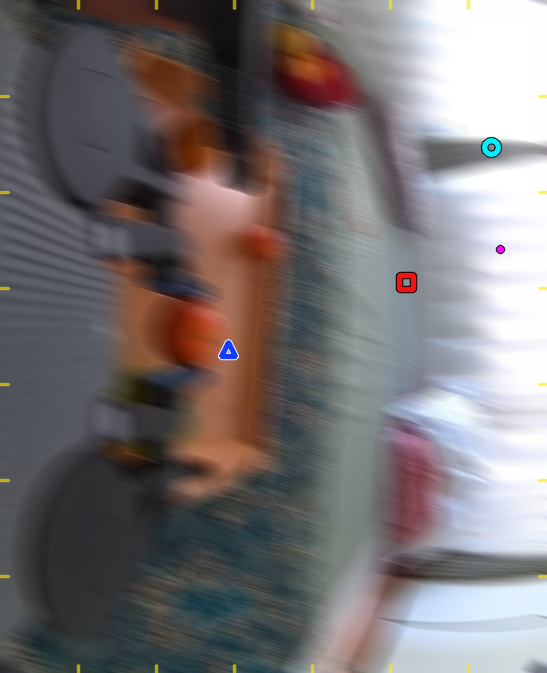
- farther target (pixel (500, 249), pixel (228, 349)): pixel (500, 249)
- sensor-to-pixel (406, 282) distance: 1483 mm
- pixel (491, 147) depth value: 1164 mm
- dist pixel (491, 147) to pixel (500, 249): 575 mm
